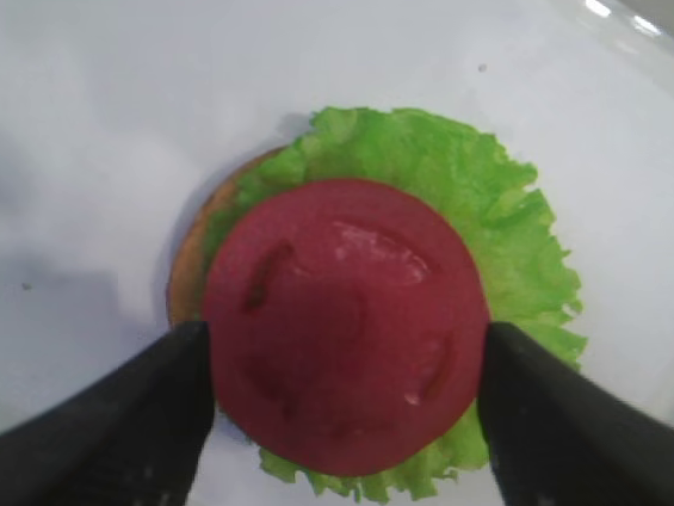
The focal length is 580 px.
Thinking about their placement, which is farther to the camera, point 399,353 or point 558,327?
point 558,327

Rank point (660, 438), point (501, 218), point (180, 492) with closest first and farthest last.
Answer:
point (660, 438) < point (180, 492) < point (501, 218)

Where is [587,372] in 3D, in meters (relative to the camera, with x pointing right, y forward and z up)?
(0.086, 0.201, -0.041)

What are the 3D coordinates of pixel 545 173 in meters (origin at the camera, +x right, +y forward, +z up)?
(0.068, 0.189, 0.026)

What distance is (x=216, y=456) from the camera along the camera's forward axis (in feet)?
0.64

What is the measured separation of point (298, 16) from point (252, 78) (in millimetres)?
23

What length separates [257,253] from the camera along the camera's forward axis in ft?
0.44

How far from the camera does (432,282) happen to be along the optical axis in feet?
0.44

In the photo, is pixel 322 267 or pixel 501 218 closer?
pixel 322 267

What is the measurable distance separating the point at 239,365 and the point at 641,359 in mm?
144

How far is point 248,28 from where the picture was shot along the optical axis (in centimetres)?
17.5

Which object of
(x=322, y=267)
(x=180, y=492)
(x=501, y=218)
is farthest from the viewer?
(x=501, y=218)

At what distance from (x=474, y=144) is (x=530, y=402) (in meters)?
0.09

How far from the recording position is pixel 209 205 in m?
0.17

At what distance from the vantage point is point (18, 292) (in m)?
0.18

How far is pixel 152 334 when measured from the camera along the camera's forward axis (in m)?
0.18

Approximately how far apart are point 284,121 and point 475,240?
0.07 m

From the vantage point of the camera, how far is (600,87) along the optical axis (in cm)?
18.7

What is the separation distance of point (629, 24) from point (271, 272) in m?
0.14

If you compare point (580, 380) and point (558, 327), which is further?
point (558, 327)

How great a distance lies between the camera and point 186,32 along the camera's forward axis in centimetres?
17.3

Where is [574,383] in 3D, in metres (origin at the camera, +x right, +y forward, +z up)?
(0.037, 0.091, -0.020)
